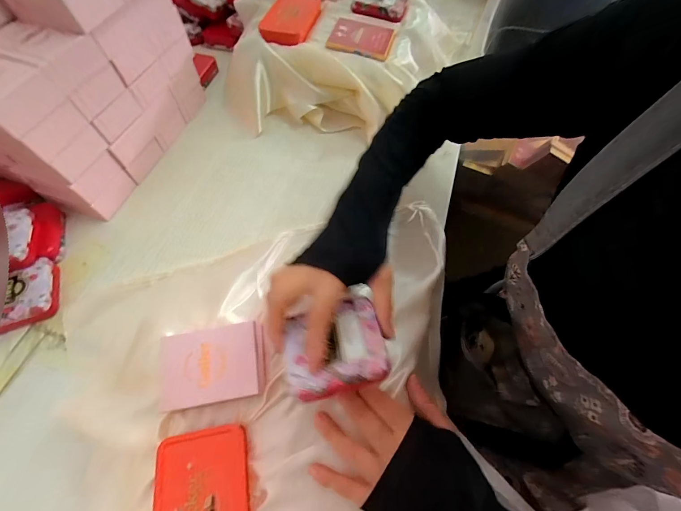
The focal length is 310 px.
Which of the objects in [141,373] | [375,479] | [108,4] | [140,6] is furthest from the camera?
[140,6]

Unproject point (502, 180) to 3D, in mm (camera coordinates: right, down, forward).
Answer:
(370, -172, 705)

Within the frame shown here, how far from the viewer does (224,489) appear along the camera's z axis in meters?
0.25

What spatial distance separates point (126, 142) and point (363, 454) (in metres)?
0.46

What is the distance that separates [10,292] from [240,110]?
376 mm

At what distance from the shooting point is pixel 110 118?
378 mm

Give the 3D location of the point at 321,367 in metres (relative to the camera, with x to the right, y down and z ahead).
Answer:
(-0.015, 0.089, 0.244)

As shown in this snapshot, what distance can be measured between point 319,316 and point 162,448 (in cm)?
17.4

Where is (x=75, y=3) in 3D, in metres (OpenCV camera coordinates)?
(-0.266, -0.252, 0.308)

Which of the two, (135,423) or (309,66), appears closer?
(135,423)

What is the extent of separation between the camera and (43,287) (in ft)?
1.14

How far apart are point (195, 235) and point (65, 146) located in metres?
0.16

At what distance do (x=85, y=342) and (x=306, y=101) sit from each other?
42.6 centimetres

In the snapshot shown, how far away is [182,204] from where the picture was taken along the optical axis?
435 millimetres

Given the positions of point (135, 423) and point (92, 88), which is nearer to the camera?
point (135, 423)

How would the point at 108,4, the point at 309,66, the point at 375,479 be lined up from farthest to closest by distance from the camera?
the point at 309,66, the point at 108,4, the point at 375,479

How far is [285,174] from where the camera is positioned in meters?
0.46

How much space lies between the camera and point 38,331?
347 millimetres

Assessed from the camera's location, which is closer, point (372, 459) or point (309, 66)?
point (372, 459)

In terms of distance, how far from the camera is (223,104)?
50.0cm

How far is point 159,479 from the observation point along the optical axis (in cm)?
24.9

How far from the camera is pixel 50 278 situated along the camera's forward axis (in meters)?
0.36

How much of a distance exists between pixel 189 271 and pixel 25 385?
194 millimetres
